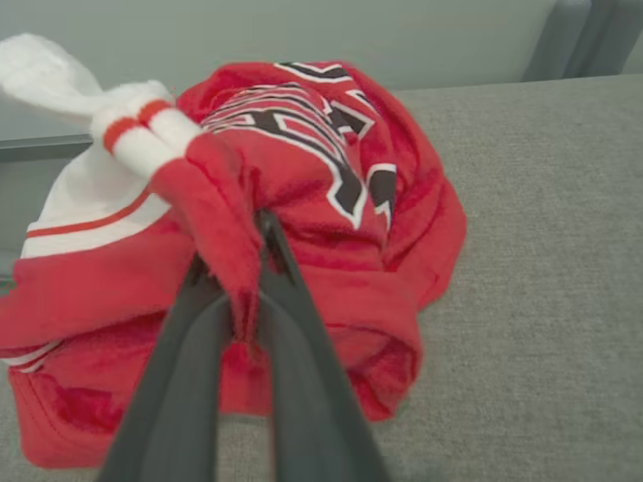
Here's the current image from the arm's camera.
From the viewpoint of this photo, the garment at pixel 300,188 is 108 millimetres away.
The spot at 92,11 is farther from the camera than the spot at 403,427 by 299 millimetres.
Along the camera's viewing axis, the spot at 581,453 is 155 millimetres out.
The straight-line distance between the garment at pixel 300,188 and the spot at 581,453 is 126 millimetres.
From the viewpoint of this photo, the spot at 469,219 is 201 millimetres away.
